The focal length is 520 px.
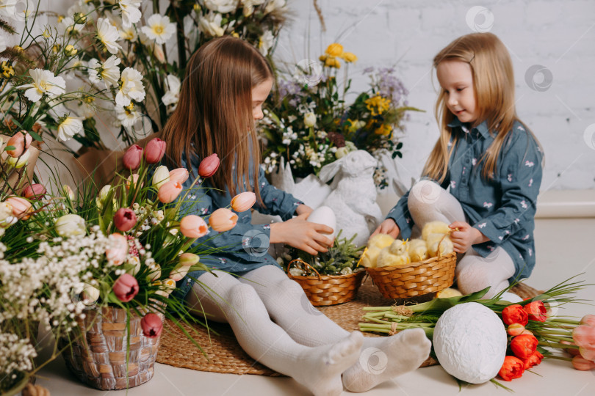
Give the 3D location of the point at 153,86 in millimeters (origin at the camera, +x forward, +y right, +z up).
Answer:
(1658, -455, 353)

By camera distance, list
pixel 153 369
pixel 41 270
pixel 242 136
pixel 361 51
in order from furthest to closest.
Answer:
pixel 361 51 > pixel 242 136 > pixel 153 369 > pixel 41 270

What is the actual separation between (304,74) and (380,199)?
658mm

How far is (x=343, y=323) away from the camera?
4.04 ft

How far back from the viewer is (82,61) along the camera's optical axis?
1618 mm

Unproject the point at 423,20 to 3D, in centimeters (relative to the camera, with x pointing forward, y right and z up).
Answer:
(218, 53, 74)

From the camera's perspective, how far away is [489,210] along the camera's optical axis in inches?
58.1

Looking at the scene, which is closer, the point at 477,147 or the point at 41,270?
the point at 41,270

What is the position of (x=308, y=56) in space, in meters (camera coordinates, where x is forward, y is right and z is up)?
(2.15, 0.04, 0.58)

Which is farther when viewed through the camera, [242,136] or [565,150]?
[565,150]

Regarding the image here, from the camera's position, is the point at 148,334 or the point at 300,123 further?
the point at 300,123

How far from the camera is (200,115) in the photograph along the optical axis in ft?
4.36

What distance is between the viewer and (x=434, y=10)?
2174 millimetres

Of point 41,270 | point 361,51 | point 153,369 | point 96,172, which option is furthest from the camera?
point 361,51

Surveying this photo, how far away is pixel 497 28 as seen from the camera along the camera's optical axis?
7.14 ft

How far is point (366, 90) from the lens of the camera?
7.27ft

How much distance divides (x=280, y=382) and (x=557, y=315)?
645 mm

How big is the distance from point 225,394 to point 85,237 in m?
0.39

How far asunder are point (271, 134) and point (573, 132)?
4.68 ft

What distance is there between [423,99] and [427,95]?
25 millimetres

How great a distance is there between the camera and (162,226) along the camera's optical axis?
0.86 metres

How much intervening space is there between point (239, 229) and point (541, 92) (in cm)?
165

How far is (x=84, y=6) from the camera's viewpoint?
1484 millimetres
